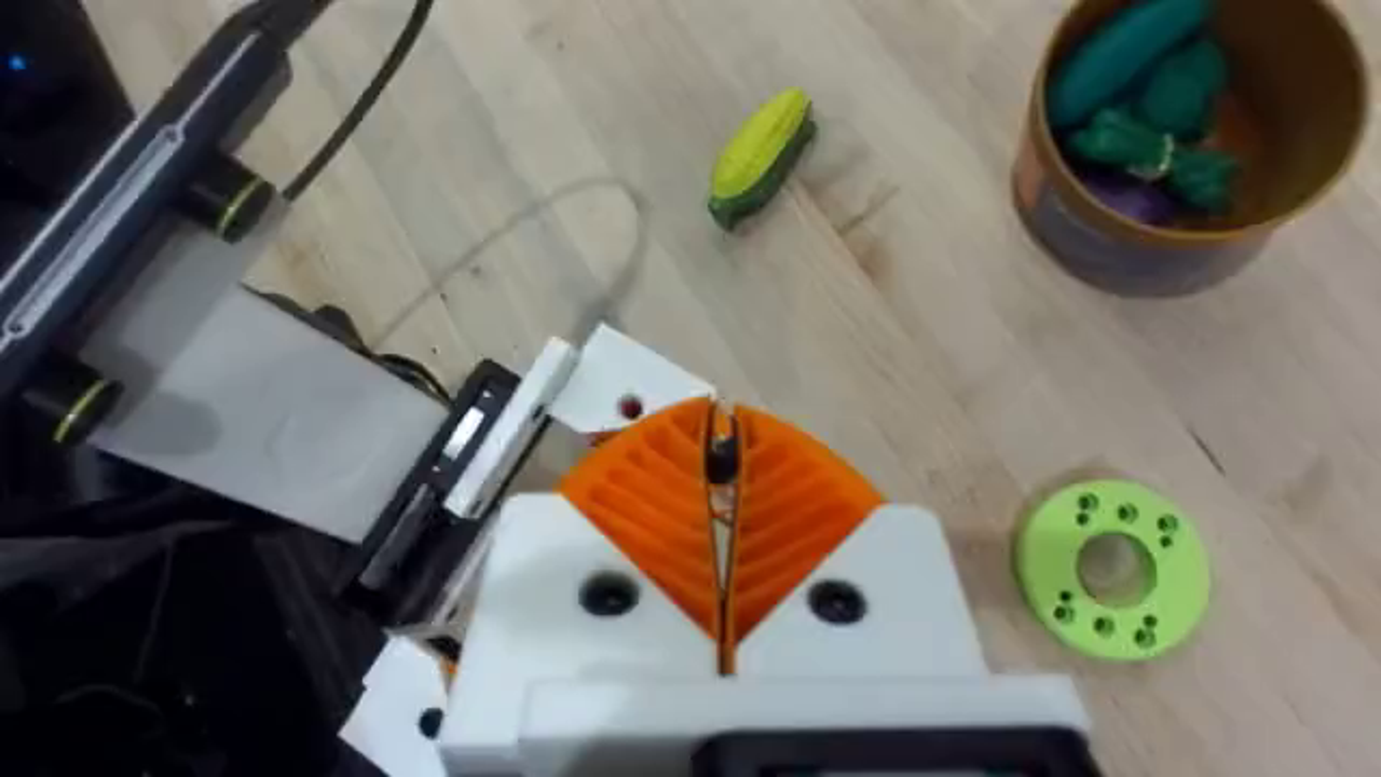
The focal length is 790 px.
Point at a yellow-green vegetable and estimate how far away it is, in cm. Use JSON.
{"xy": [760, 150], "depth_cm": 45.6}
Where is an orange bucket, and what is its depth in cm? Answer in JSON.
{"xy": [1123, 227], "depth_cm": 34.8}
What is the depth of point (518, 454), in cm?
29.3
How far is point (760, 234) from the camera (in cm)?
47.5
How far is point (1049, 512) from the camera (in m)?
0.402
